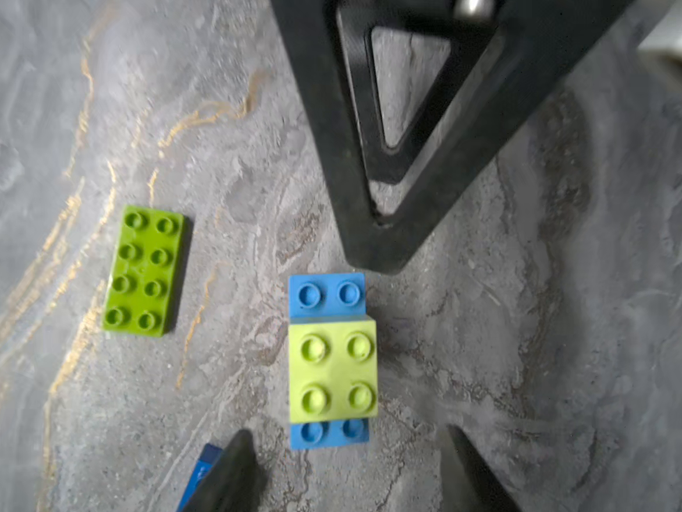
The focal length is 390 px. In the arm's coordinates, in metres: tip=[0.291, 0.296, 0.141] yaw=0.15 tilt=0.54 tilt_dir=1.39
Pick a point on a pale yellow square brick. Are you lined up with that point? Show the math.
Pale yellow square brick: pixel (332, 374)
Spot straight below the gripper: (329, 387)
Gap right in the image ~ 0.002 m
Gap up in the image ~ 0.004 m
Image right, in the arm's axes = (cos(yaw), sin(yaw)) = (cos(0.15), sin(0.15)) = (0.989, 0.149)
Image up, in the arm's axes = (-sin(yaw), cos(yaw)) = (-0.149, 0.989)
Move = gap right * image right + gap up * image up = 0.002 * (0.989, 0.149) + 0.004 * (-0.149, 0.989) = (0.001, 0.004) m
Goal = tip + move = (0.291, 0.296) + (0.001, 0.004) = (0.292, 0.300) m
Distance to move = sqrt(0.001**2 + 0.004**2) = 0.004 m
Lined up (within 0.02 m)? 0.004 < 0.02, so yes
